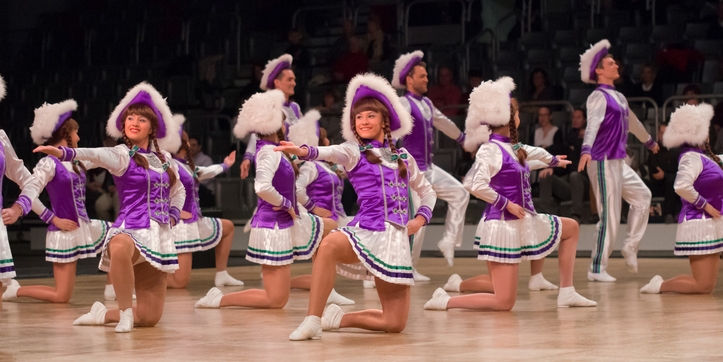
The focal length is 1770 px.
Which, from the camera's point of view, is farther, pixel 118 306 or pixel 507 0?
pixel 507 0

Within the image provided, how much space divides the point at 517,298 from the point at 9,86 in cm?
1738

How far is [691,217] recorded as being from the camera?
37.8ft

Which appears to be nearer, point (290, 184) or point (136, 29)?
point (290, 184)

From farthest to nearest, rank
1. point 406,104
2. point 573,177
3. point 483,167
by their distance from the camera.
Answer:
point 573,177, point 406,104, point 483,167

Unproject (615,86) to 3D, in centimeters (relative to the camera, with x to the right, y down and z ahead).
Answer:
(308, -114, 2141)

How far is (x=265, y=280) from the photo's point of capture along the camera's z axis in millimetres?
10742

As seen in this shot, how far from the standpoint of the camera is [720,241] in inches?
444

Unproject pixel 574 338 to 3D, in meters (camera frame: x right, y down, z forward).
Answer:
(0.95, 0.70, 7.88)

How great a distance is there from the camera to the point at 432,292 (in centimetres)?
1245

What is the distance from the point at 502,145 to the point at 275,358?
11.6 ft

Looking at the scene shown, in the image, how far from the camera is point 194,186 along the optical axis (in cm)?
1373

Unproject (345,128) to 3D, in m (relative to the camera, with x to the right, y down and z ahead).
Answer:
(-0.08, -0.26, 8.63)

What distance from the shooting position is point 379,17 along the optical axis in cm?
2523

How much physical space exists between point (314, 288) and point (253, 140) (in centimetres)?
560

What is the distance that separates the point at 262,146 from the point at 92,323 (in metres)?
2.03

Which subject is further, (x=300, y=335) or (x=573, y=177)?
(x=573, y=177)

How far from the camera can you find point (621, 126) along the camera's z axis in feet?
44.4

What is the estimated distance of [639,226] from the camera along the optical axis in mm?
13719

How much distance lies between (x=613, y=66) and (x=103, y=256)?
19.5 ft

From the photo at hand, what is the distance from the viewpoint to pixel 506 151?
33.1ft

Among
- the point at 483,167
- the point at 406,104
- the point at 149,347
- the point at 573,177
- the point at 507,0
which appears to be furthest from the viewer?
the point at 507,0

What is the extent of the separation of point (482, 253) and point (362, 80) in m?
1.87
